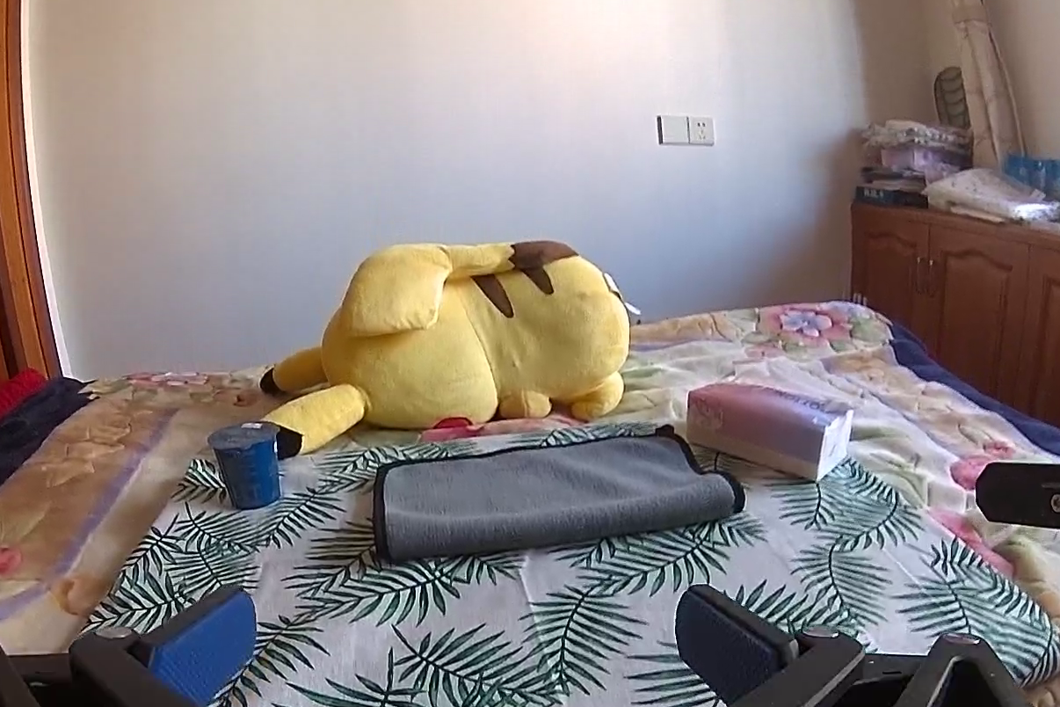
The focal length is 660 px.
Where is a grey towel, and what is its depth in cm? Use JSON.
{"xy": [588, 491], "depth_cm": 52.8}
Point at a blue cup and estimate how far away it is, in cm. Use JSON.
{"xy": [246, 451], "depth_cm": 53.8}
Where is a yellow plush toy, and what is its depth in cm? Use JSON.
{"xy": [431, 336], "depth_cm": 72.9}
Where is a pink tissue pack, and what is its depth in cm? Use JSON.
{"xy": [783, 431], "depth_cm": 54.3}
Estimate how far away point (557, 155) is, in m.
1.609
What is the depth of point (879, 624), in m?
0.342
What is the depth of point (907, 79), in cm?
150.9
